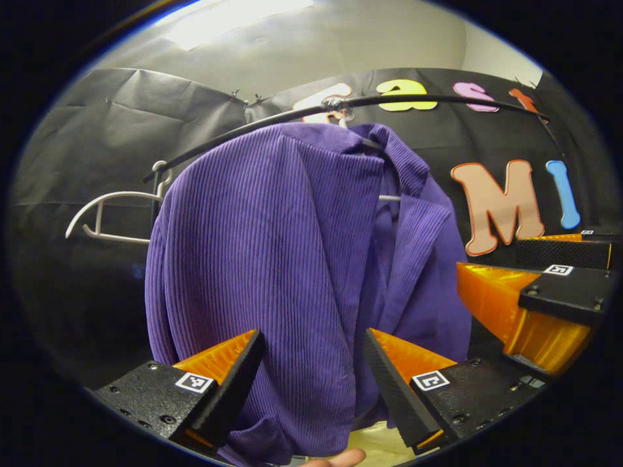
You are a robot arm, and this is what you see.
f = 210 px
Going straight from the purple corduroy shirt at <300, 259> to the surface at <270, 374> covers 4.4 in.
The purple corduroy shirt at <300, 259> has a depth from the camera of 6.0 in.
In this image, the depth of the surface at <370, 339> is roughly 4.8 in.
The real-world distance between the surface at <404, 239> and the surface at <149, 202> is approximately 22.1 in.
Depth-wise, of the surface at <149, 202> and the surface at <317, 275>, the nearer is the surface at <317, 275>.
